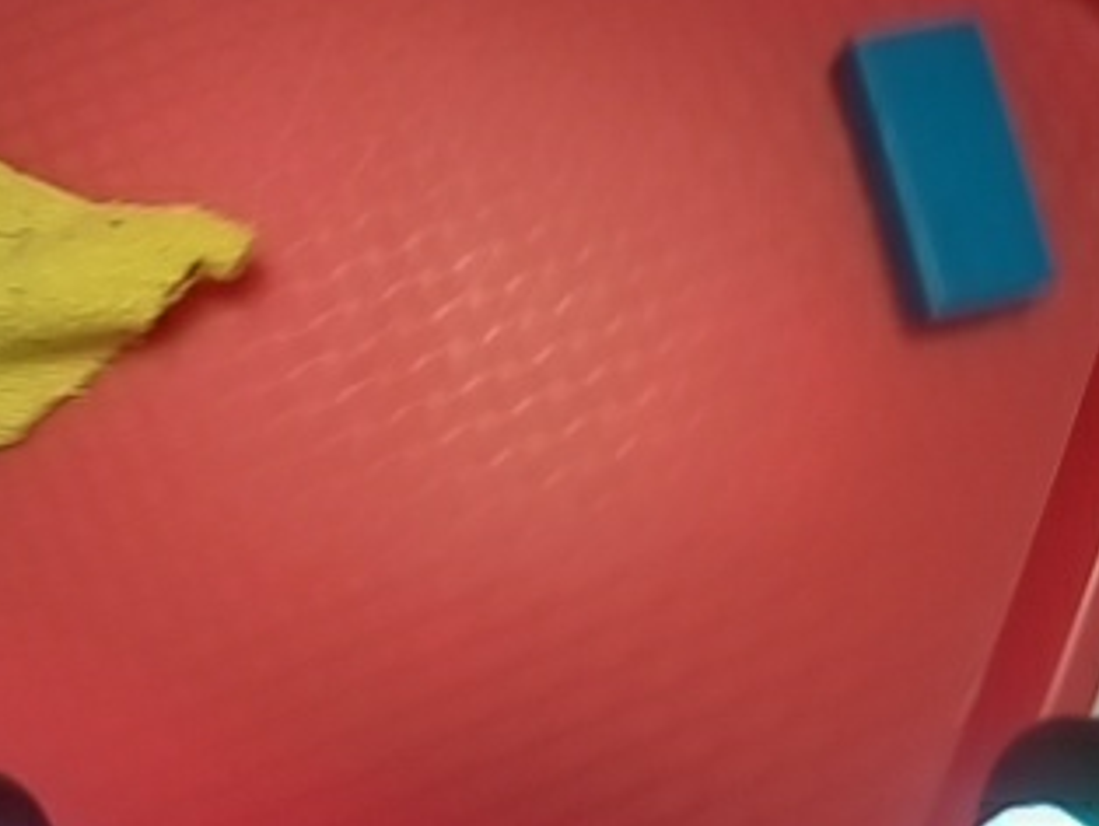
For my lab report, what is the width of the blue block seen at [971, 253]? -> 0.040 m.
Give me the longest visible dimension of the blue block seen at [971, 253]. -> 0.074 m.
